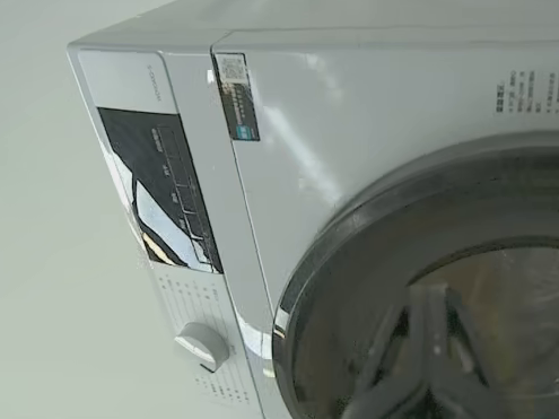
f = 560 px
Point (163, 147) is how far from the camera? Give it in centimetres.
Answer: 50.2
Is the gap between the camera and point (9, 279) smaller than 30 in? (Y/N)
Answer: N
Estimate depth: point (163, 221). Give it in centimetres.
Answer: 54.8
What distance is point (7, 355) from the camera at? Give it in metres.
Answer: 1.602
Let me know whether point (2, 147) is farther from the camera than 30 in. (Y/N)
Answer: Y
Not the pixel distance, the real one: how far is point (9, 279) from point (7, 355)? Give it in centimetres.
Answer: 26.6
